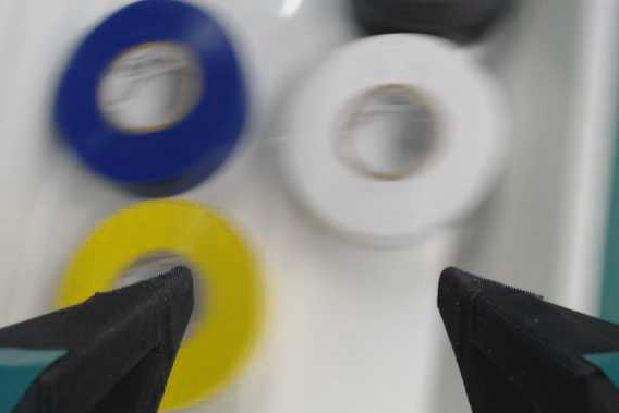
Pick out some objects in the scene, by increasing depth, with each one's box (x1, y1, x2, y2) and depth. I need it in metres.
yellow tape roll: [58, 201, 263, 411], 0.233 m
blue tape roll: [54, 0, 247, 196], 0.250 m
white tape roll: [283, 34, 507, 245], 0.260 m

